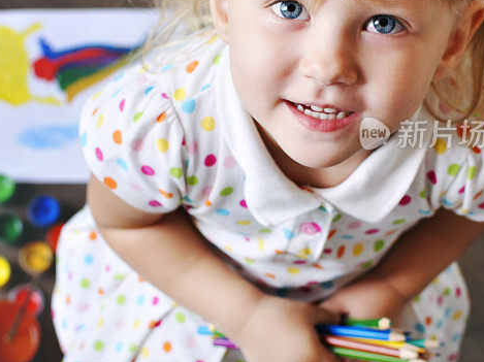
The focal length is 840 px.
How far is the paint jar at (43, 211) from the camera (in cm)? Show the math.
Opposite edges: (26, 210), (61, 210)
Real size ≈ 4.4 cm
Apparent size = 61 - 26 = 35 px
Depth = focal length × real size / apparent size = 840 × 4.4 / 35 = 105.6 cm
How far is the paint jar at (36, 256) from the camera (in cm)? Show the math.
Opposite edges: (18, 258), (53, 258)
Real size ≈ 4.5 cm
Apparent size = 53 - 18 = 35 px
Depth = focal length × real size / apparent size = 840 × 4.5 / 35 = 108.0 cm
